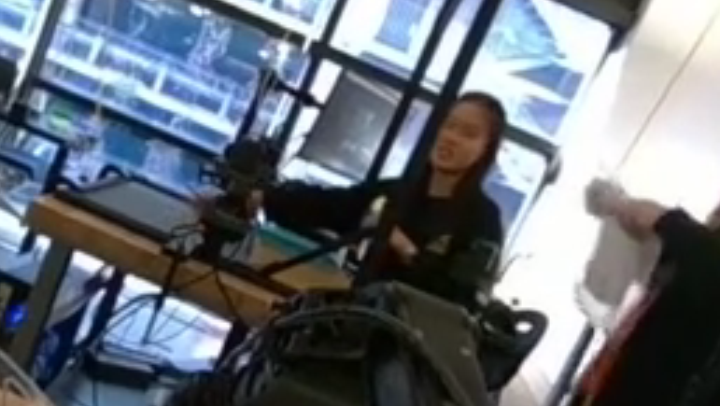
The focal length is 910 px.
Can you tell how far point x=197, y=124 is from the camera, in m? About 4.570 metres.
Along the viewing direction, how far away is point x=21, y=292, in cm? That's 242.3 centimetres.
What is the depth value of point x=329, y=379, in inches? Approximately 18.2 inches.
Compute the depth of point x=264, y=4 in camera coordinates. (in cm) Roughly 463.6 centimetres from the viewpoint.
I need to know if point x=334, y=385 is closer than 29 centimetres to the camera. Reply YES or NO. NO
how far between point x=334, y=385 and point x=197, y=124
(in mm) Somewhere around 4215 millimetres.
